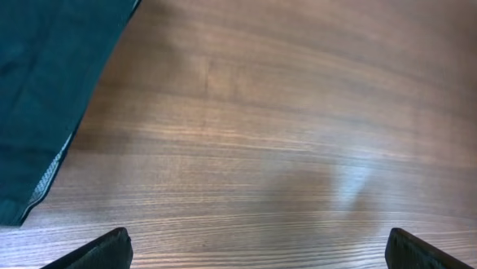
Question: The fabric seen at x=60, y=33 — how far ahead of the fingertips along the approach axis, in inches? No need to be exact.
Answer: 5 in.

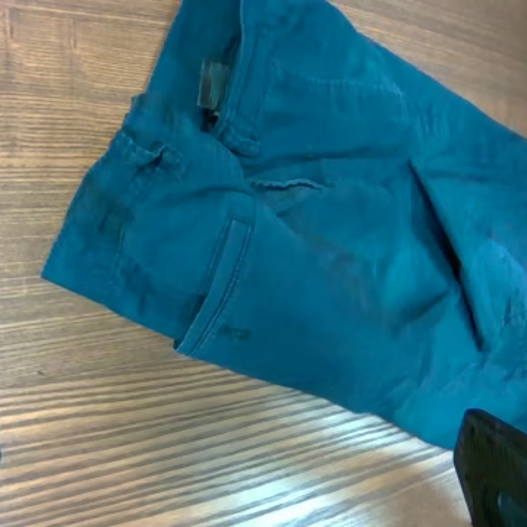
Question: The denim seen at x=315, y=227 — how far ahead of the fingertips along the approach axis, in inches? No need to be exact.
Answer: 10 in.

